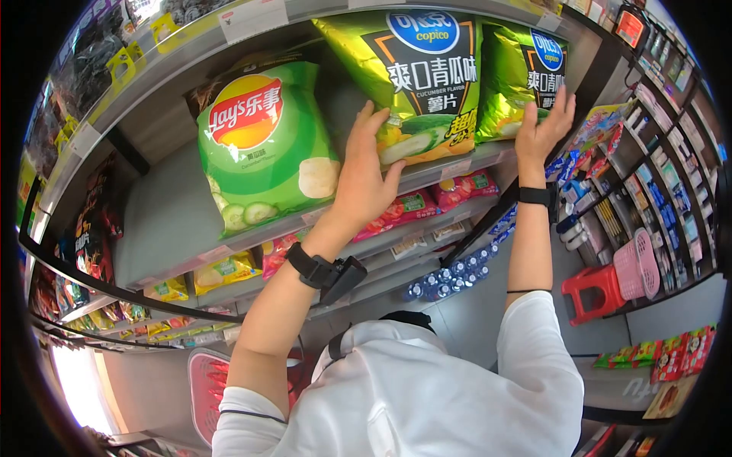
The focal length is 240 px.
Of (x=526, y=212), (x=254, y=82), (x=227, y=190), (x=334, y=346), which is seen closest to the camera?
(x=254, y=82)

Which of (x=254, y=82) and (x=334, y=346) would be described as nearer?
(x=254, y=82)

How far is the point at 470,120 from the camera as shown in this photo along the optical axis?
0.842 ft

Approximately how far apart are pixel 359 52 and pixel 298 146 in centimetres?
12.9

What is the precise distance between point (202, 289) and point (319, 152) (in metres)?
0.492

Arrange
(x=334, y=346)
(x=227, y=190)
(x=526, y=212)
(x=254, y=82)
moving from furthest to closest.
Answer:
(x=334, y=346) > (x=526, y=212) > (x=227, y=190) > (x=254, y=82)

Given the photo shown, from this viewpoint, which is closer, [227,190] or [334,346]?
[227,190]

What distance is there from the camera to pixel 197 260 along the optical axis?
0.905 ft

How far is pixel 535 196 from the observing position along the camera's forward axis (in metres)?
0.296

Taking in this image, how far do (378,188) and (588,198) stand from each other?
6.530 feet

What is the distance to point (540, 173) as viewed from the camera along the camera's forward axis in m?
0.291

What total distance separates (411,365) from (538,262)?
227mm

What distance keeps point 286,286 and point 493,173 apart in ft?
1.941

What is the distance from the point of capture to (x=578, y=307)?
41.85 inches

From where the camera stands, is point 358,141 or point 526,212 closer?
point 358,141

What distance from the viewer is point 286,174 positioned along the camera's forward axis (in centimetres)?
26.4

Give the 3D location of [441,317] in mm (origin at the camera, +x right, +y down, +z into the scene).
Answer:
(390, 575, 1268)

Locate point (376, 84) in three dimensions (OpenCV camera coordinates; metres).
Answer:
(0.001, -0.136, 0.208)

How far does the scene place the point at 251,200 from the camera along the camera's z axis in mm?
247

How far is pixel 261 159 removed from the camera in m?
0.229

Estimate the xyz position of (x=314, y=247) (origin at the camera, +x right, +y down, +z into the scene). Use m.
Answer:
(-0.067, 0.031, 0.250)

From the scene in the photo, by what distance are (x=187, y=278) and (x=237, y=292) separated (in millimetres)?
181

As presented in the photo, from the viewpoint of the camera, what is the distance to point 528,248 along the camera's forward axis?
290mm
